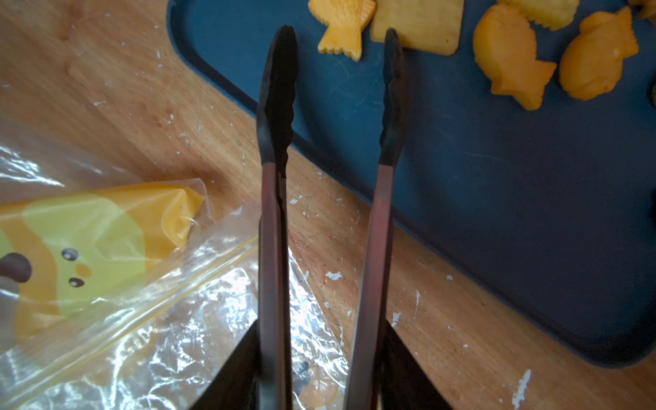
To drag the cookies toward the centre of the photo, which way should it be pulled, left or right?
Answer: Left
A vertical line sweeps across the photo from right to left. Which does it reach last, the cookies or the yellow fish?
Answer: The yellow fish
